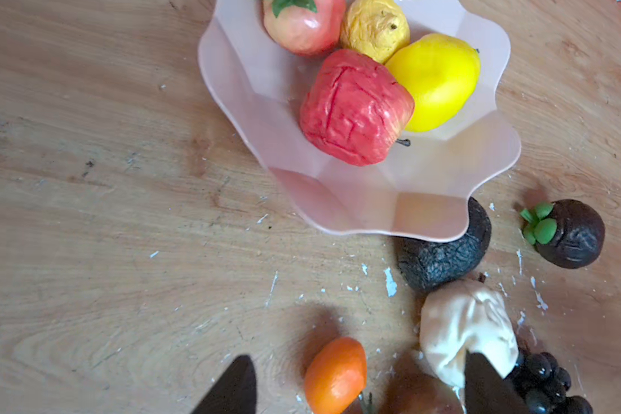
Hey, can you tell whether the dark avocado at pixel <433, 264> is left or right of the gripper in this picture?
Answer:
right
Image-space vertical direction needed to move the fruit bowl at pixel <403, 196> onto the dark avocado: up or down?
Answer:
down
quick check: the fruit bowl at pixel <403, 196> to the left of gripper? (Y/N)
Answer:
N
